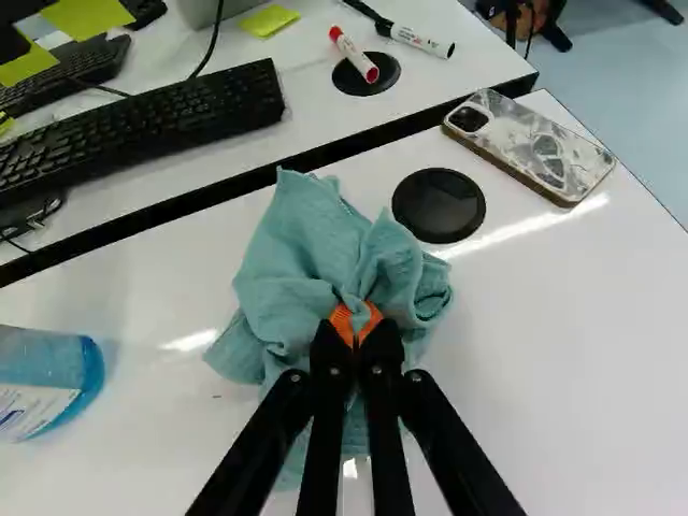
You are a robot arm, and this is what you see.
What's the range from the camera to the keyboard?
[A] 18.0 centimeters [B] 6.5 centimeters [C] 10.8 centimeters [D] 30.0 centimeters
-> [D] 30.0 centimeters
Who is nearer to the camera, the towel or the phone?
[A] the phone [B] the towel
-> [B] the towel
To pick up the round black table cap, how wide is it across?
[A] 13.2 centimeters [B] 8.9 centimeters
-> [B] 8.9 centimeters
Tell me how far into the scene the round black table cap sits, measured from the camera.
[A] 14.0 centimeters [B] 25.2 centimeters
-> [B] 25.2 centimeters
